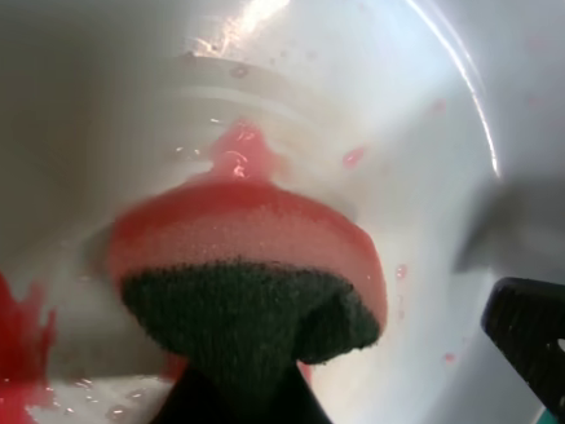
**Please report the distance between the lens and the surface at x=398, y=104. Measure in metres. Leave out the unit.**
0.09

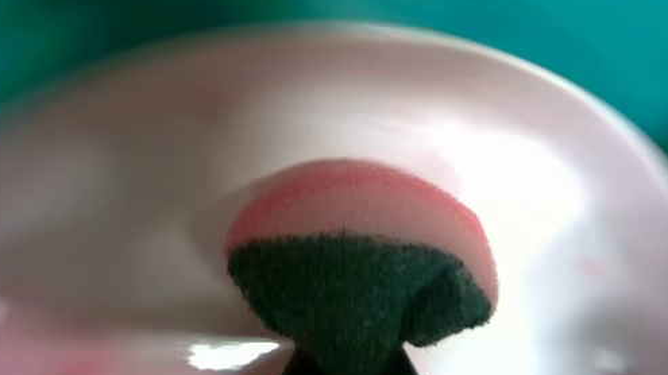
**Please report the distance between the lens and the surface at x=35, y=324. Measure in metres. Leave out the unit.**
0.09

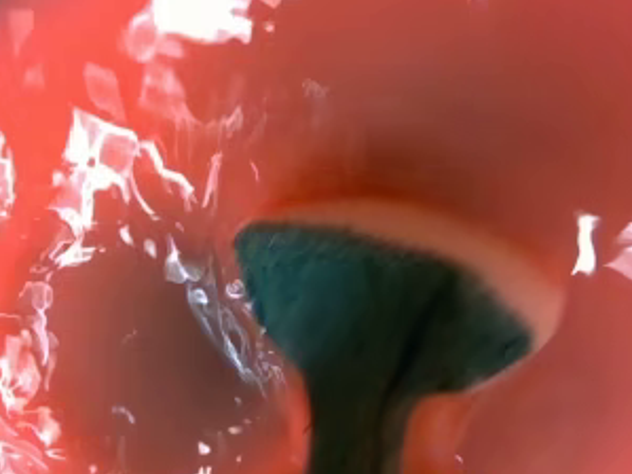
**Please report the distance between the lens and the surface at x=540, y=282. Measure in metres. Leave out the unit.**
0.12

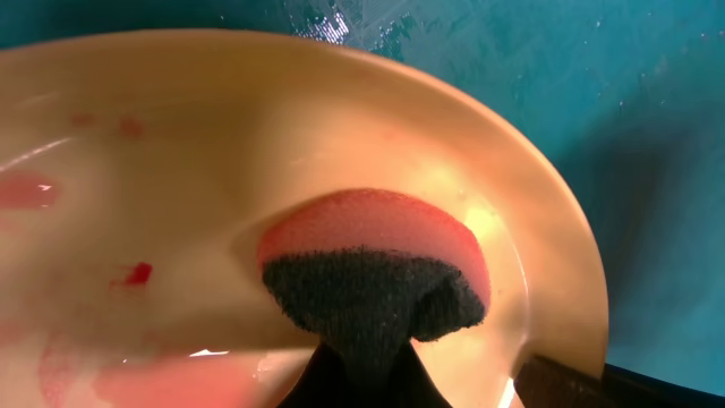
**Please report the distance between the lens and the surface at x=551, y=56. Measure in metres. Leave out the unit.**
0.09

